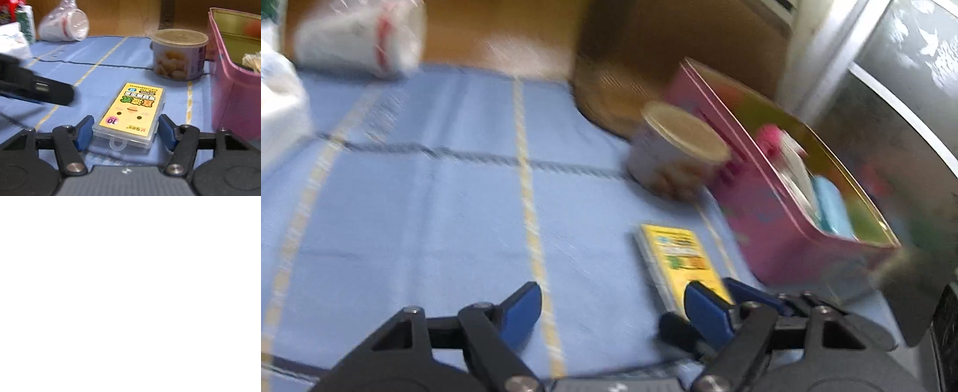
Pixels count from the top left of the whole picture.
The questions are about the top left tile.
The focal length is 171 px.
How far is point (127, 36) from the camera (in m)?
0.432
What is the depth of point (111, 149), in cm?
13.9
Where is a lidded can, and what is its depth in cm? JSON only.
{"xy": [180, 54], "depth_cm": 21.0}
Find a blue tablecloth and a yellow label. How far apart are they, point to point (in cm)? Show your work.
Blue tablecloth: pixel (107, 68), depth ≈ 27.5 cm
Yellow label: pixel (132, 111), depth ≈ 13.7 cm
Offset across the image ≈ 5.5 cm
Depth offset = 27.5 - 13.7 = 13.8 cm
Distance = √(offset across the image² + depth offset²) = √(5.5² + 13.8²) = 14.9 cm
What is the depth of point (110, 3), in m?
0.467
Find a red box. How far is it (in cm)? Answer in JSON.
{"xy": [9, 4], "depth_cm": 41.1}
